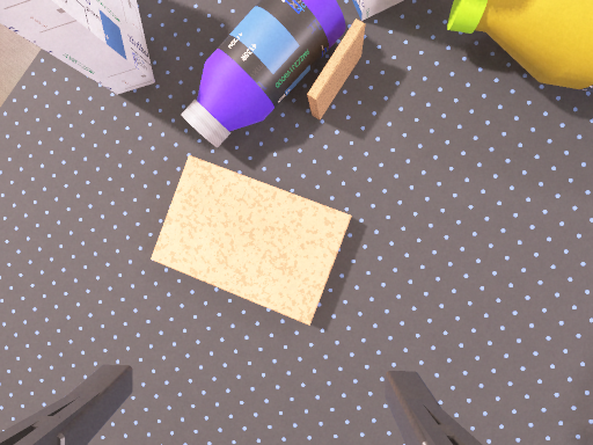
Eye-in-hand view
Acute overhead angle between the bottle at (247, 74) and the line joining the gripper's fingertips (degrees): 47
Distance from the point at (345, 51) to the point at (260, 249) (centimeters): 13
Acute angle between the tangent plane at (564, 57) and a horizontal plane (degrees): 69
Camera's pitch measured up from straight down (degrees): 7
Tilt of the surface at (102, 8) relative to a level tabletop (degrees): 90
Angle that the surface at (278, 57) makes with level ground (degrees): 37
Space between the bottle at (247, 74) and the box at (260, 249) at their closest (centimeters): 1
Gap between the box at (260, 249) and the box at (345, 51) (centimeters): 5
